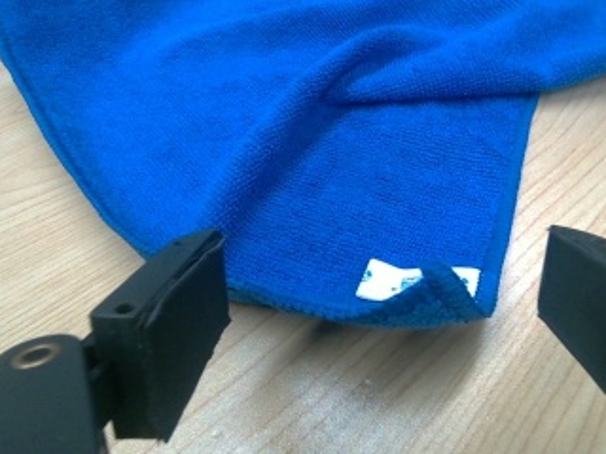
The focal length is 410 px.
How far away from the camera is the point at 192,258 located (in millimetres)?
84

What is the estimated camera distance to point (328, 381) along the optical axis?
0.121 meters

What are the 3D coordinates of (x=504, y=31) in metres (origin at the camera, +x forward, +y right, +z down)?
(0.184, 0.095, -0.092)

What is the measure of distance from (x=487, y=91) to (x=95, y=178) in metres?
0.174

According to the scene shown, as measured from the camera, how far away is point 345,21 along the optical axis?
0.720ft

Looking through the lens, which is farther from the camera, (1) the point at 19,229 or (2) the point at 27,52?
(2) the point at 27,52

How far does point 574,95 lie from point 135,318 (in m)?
0.200

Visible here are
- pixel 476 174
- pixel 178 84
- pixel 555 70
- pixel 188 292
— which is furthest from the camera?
pixel 178 84

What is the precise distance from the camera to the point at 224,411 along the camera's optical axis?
0.399 feet

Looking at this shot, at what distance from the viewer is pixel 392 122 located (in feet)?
0.576

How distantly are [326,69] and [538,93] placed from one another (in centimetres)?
9.7

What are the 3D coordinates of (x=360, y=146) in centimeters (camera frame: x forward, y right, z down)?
(17.0, 2.4, -3.4)

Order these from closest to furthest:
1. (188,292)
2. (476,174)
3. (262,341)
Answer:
(188,292) < (262,341) < (476,174)

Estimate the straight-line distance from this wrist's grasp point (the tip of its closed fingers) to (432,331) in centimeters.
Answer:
3.4

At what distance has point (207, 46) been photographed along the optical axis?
227mm

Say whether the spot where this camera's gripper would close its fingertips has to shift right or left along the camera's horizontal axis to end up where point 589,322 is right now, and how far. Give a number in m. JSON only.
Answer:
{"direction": "right", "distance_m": 0.035}

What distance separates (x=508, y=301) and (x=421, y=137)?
0.077 m

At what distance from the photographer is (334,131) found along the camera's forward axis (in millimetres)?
177

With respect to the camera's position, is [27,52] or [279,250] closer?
[279,250]

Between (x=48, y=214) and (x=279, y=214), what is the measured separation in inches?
3.85

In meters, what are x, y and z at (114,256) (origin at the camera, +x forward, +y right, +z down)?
(0.161, -0.070, 0.011)

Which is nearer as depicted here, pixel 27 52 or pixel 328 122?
pixel 328 122

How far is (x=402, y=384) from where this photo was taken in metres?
0.117

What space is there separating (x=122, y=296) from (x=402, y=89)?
14.9 cm

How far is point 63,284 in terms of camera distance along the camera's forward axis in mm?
157

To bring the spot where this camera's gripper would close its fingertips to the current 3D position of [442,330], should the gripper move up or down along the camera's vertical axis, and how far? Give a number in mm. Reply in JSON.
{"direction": "down", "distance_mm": 25}

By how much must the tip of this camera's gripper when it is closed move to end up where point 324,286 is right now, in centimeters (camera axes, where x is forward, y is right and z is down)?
(2.4, -1.3, 1.2)
